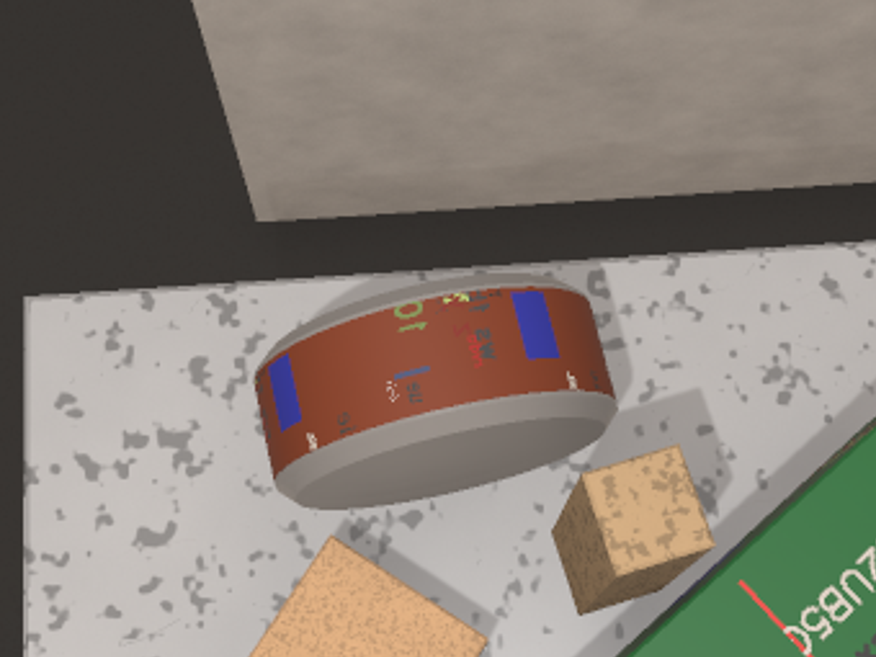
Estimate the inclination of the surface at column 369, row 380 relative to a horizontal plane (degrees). 21 deg
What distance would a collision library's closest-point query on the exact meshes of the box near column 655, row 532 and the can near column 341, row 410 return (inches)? 0.6 inches
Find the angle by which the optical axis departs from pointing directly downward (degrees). 16 deg
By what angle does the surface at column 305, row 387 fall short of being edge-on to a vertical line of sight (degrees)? 45 deg
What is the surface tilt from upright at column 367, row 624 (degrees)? 90 deg
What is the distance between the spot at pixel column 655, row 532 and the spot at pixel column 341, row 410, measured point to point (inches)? 2.9 inches
